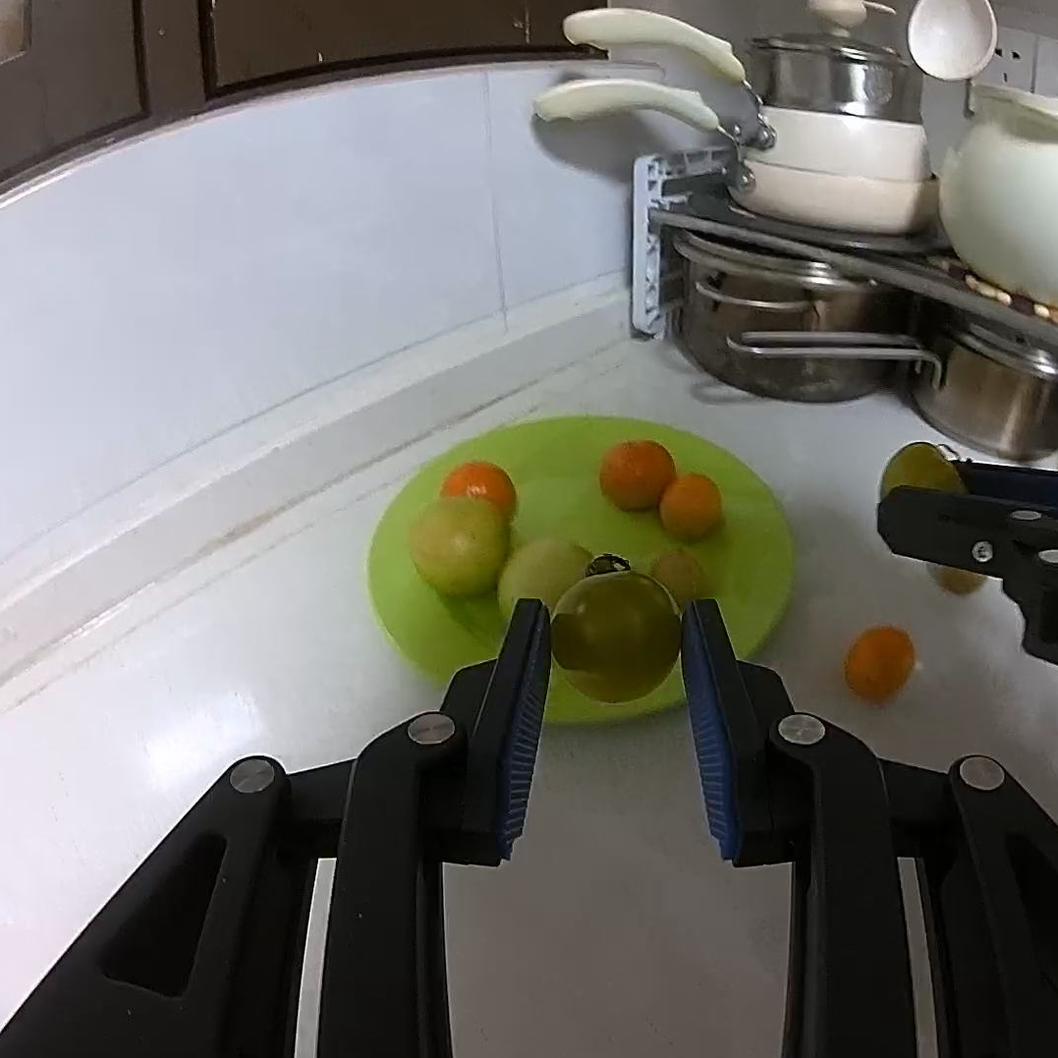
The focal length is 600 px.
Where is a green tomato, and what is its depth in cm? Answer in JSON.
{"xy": [616, 635], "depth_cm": 11.9}
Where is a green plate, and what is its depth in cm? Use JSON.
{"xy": [749, 582], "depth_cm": 29.2}
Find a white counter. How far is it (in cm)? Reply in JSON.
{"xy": [161, 680], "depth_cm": 24.1}
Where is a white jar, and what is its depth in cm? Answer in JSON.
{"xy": [1044, 209], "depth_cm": 26.1}
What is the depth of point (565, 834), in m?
0.20
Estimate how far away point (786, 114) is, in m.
0.37
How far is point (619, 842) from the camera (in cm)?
19.8
